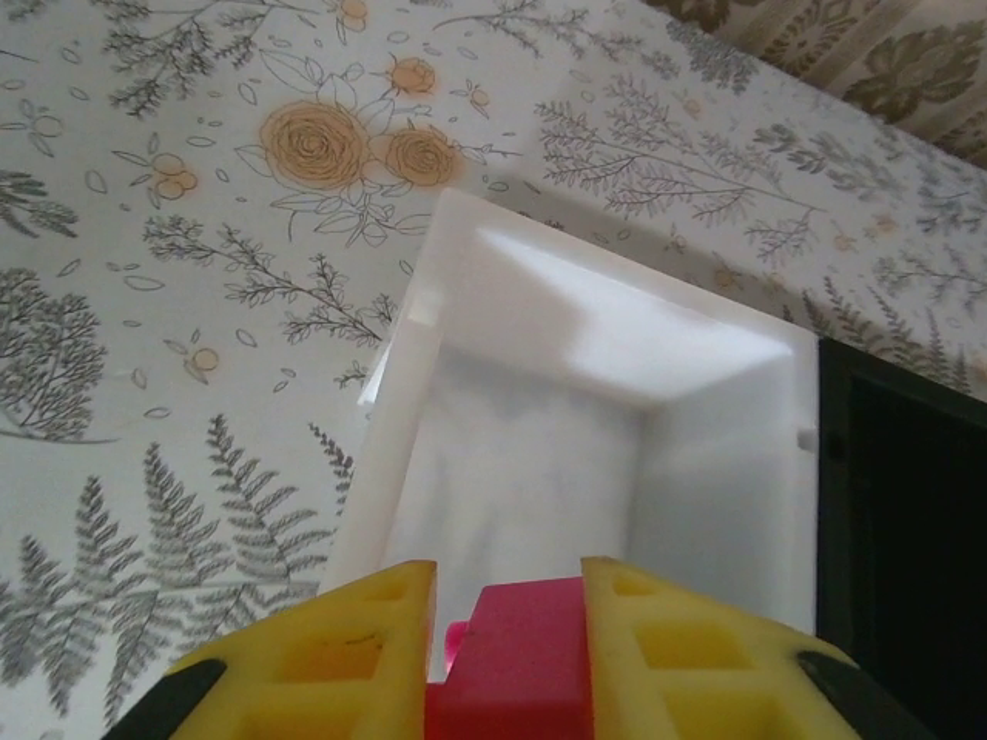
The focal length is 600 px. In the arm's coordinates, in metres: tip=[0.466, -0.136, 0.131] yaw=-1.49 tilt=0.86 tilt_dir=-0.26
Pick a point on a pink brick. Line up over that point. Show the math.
Pink brick: pixel (522, 663)
Spot straight below the gripper: (493, 590)
Gap right in the picture ≈ -0.001 m
Gap up in the picture ≈ -0.009 m
Picture right, in the arm's axes = (cos(yaw), sin(yaw)) = (cos(-1.49), sin(-1.49)) = (0.081, -0.997)
Picture up, in the arm's axes = (-sin(yaw), cos(yaw)) = (0.997, 0.081)
Move = gap right × picture right + gap up × picture up = -0.001 × (0.081, -0.997) + (-0.009) × (0.997, 0.081) = (-0.009, 0.000) m
Goal = tip + move = (0.466, -0.136) + (-0.009, 0.000) = (0.457, -0.136) m
Distance to move = √((-0.009)² + 0.000²) = 0.009 m
Lined up before the move (within 0.02 m)? 0.009 < 0.02, so yes
